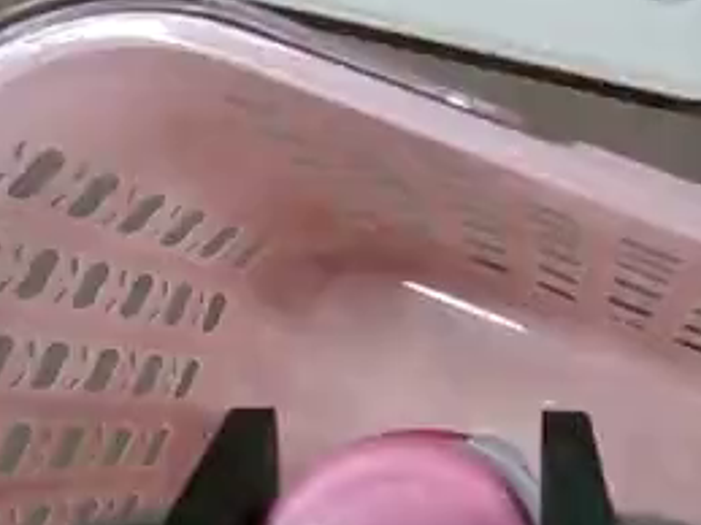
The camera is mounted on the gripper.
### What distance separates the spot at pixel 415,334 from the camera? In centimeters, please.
35.4 cm

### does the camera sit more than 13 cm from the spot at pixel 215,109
yes

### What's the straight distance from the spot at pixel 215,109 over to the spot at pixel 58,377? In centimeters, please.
9.6 cm

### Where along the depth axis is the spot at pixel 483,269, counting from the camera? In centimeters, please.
33.0 cm

